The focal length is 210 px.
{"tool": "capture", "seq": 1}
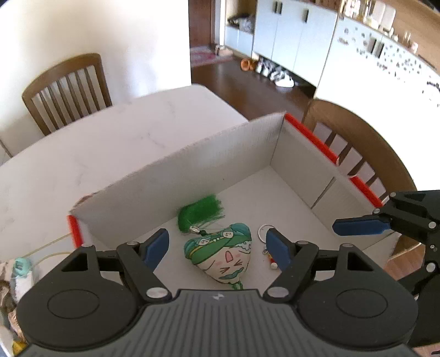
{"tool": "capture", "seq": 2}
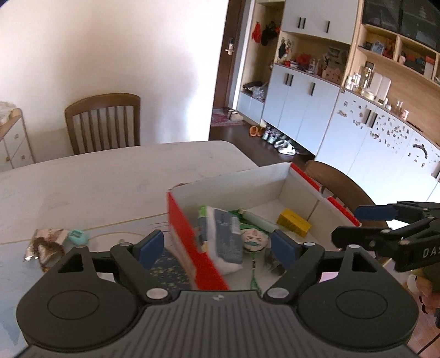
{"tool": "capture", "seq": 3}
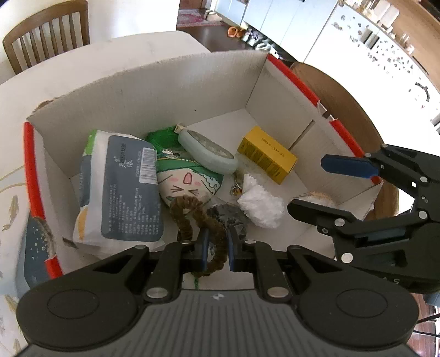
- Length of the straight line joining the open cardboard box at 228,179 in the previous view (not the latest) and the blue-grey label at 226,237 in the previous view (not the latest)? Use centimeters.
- Just about 10.3 centimetres.
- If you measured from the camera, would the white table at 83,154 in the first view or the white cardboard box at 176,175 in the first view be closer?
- That would be the white cardboard box.
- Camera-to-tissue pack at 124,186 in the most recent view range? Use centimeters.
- The camera is 15.5 centimetres from the tissue pack at 124,186 in the most recent view.
